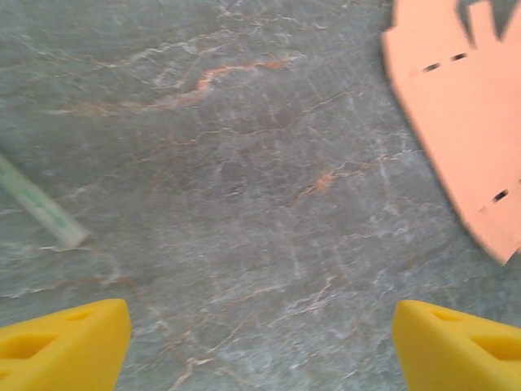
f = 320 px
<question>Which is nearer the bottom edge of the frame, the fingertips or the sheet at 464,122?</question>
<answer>the fingertips</answer>
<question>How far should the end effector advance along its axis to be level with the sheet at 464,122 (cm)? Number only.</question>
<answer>25.1</answer>
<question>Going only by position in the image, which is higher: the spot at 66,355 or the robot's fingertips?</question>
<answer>the robot's fingertips</answer>
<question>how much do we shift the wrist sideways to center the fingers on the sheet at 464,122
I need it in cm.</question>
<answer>right by 20.2</answer>
